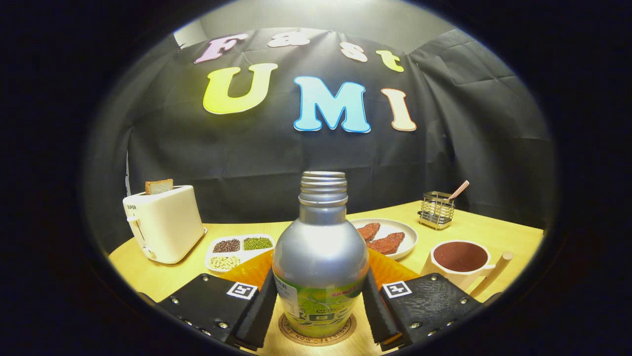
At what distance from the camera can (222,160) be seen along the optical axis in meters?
0.450

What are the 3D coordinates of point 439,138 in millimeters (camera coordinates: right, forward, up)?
(674, 703, 300)

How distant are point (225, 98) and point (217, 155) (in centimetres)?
24.1

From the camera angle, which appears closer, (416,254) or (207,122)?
(416,254)

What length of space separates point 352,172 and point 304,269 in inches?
21.53

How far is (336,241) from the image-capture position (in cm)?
8.5

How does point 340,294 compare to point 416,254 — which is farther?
point 416,254

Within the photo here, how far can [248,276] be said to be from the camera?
84 millimetres

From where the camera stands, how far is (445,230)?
0.332 metres

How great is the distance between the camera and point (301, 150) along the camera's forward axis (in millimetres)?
530

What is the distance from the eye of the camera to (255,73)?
44.1cm

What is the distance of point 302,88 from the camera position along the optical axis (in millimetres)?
509

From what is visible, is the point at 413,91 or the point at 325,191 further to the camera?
the point at 413,91

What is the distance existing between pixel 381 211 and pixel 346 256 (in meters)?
0.549

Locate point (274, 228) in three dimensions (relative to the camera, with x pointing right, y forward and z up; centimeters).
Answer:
(-13.2, 43.4, -14.5)

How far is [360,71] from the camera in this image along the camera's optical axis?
59.2 centimetres

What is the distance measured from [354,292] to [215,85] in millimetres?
734

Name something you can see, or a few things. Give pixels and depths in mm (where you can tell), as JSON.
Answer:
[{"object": "toaster", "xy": [164, 222]}, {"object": "divided tray", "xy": [239, 251], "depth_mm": 274}, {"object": "round coaster", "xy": [317, 336]}, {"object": "cup", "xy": [460, 262]}, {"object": "table", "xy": [484, 232]}, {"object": "plate", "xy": [410, 238], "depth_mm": 311}]
